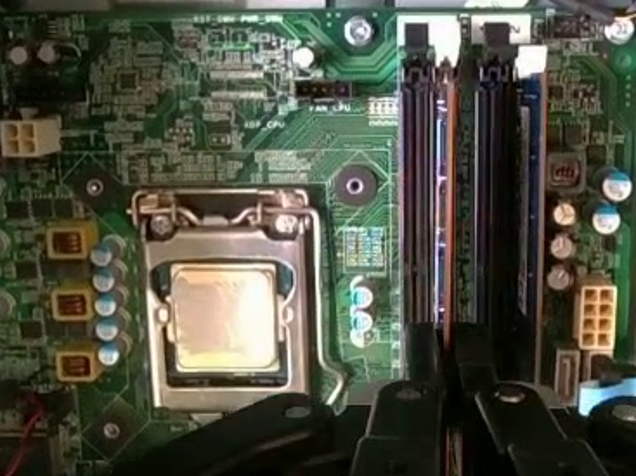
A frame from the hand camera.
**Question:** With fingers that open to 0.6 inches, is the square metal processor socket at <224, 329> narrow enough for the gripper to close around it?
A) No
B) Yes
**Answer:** A

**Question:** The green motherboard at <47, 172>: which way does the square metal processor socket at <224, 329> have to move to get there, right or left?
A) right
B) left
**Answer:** B

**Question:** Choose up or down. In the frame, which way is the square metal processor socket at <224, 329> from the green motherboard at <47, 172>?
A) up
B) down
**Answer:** B

